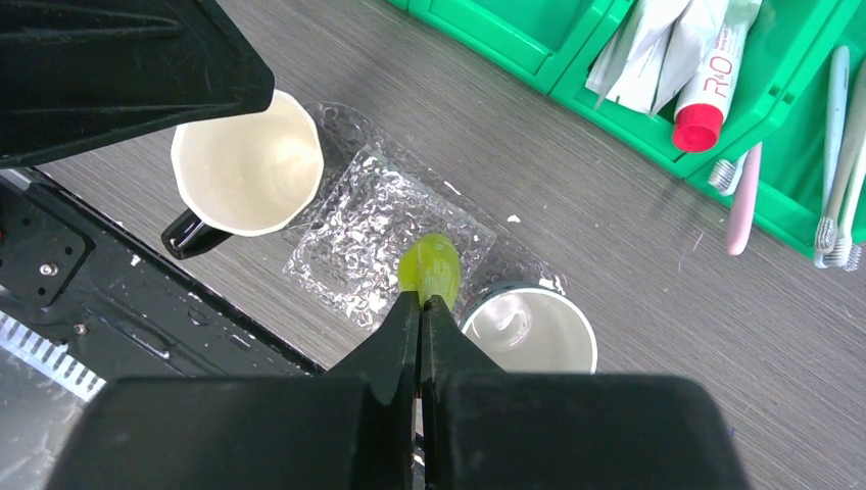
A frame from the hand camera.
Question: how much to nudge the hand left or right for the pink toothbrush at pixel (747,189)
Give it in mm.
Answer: right 216 millimetres

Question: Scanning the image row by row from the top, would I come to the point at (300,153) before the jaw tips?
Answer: yes

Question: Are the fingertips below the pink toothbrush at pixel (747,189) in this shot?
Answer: yes

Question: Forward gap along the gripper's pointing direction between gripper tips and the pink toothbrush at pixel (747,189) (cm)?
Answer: 13.6 centimetres

